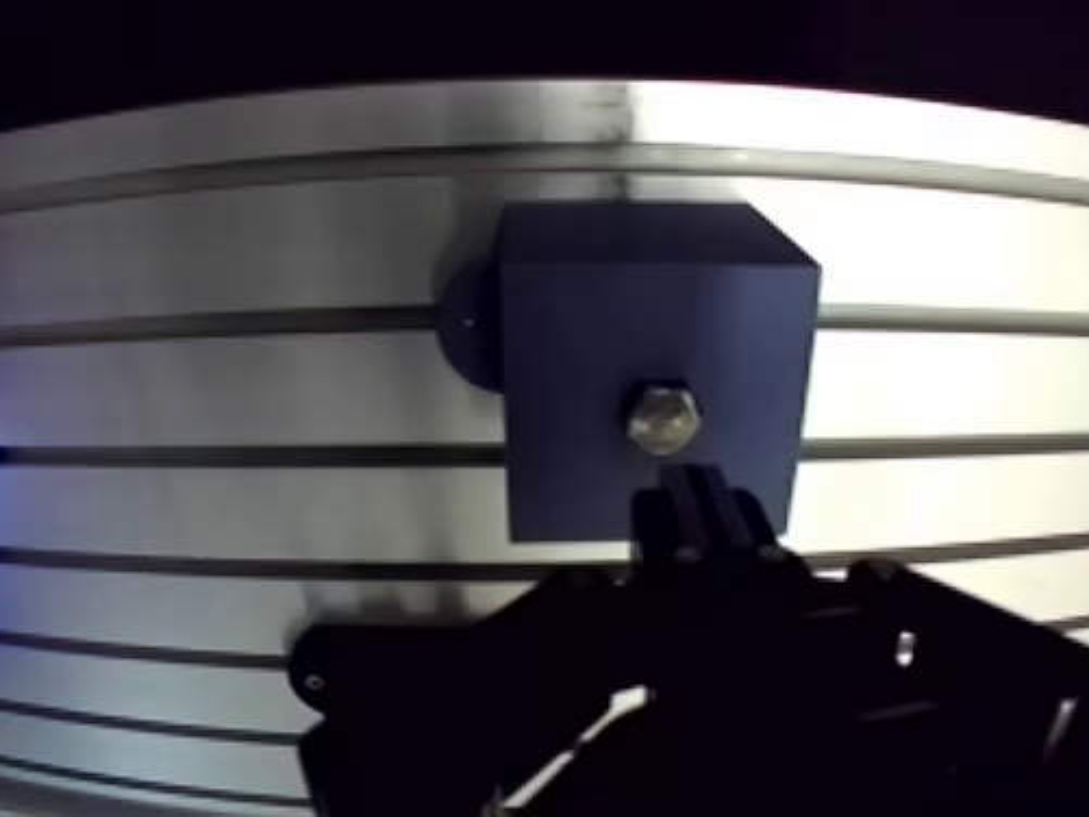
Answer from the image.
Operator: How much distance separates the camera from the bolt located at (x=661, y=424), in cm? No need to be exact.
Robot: 19
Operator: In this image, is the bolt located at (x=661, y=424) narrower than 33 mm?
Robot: Yes
